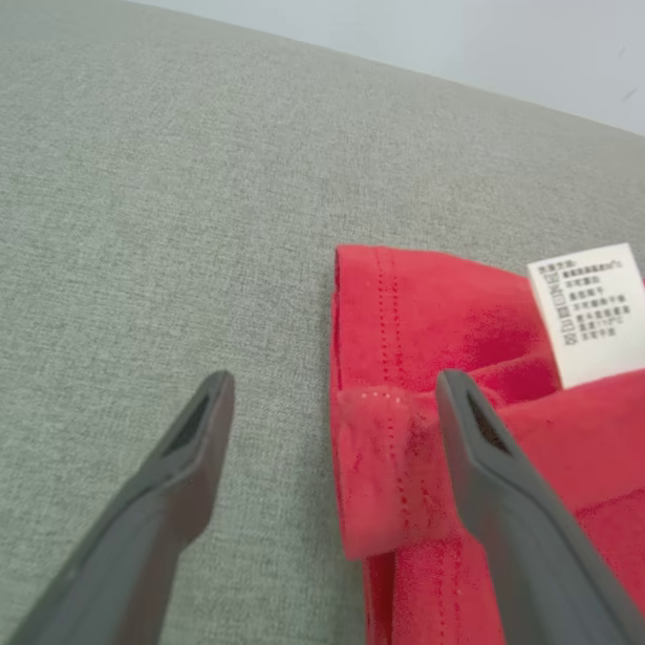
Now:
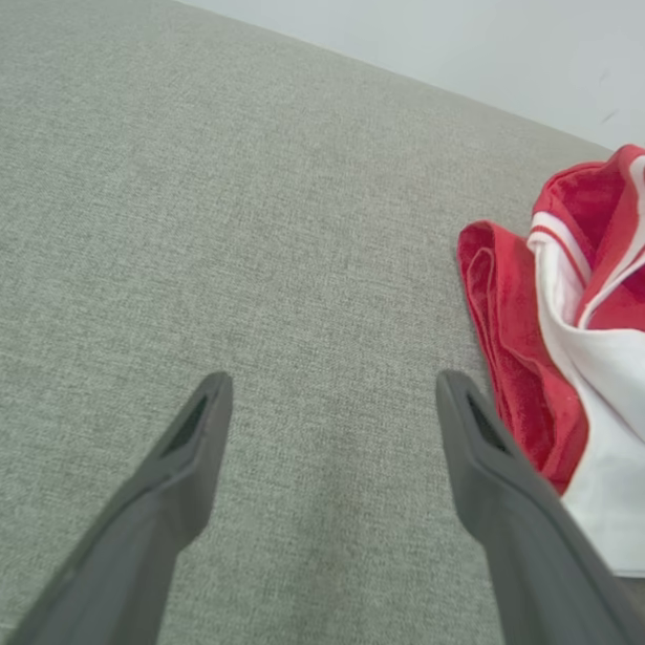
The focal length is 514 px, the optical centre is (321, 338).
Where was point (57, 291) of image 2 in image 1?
[25, 403]
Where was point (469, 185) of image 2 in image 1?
[501, 205]
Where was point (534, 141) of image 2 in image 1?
[564, 139]
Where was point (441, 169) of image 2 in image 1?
[467, 189]
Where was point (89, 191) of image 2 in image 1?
[60, 263]
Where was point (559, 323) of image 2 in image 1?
moved
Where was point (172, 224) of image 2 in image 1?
[161, 297]
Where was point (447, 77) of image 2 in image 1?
[453, 65]
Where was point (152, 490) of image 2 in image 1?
on the gripper
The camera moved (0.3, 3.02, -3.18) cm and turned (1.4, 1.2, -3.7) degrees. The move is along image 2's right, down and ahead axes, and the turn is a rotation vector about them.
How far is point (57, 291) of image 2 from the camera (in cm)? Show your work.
In image 1: (25, 403)
Lens distortion: small
With the camera's turn undone = (25, 403) rotated by (-1.4, -1.2, 3.7) degrees = (6, 397)
Shift in y = 397 - 291 = 106 px
Pixels from centre = 397 - 338 = 59 px
Depth = (focal length * move down - pixels from centre * move ahead) / shift = (514 * 3.02 - 59 * (-3.18)) / 106 = (1552.28 - (-187.62)) / 106 = 1739.9 / 106 = 16.4 cm
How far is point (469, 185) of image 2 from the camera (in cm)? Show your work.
In image 1: (501, 205)
Lens distortion: small
With the camera's turn undone = (501, 205) rotated by (-1.4, -1.2, 3.7) degrees = (496, 231)
Shift in y = 231 - 185 = 46 px
Pixels from centre = 231 - 338 = -107 px
Depth = (focal length * move down - pixels from centre * move ahead) / shift = (514 * 3.02 - (-107) * (-3.18)) / 46 = (1552.28 - 340.26) / 46 = 1212.02 / 46 = 26.3 cm
